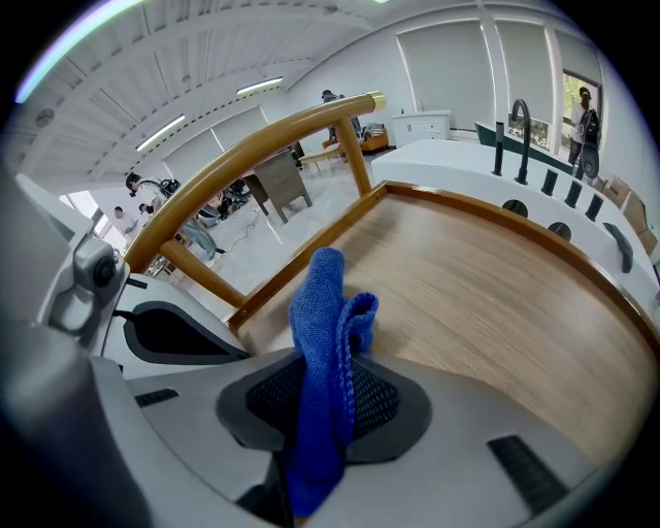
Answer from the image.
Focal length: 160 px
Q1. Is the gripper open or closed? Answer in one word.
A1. Closed

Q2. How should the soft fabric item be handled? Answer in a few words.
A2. Pinch it firmly so it doesn't slip.

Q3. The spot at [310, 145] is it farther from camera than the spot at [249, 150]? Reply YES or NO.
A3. YES

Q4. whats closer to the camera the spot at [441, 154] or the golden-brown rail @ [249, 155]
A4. The golden-brown rail @ [249, 155]

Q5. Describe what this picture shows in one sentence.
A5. A fisheye view from a robot's gripper shows a blue cloth held over a wooden surface with a raised edge and a curved wooden rail, in a bright white room with people in the background.

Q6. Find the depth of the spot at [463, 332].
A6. 8 centimetres

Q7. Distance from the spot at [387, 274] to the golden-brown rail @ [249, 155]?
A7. 16 centimetres

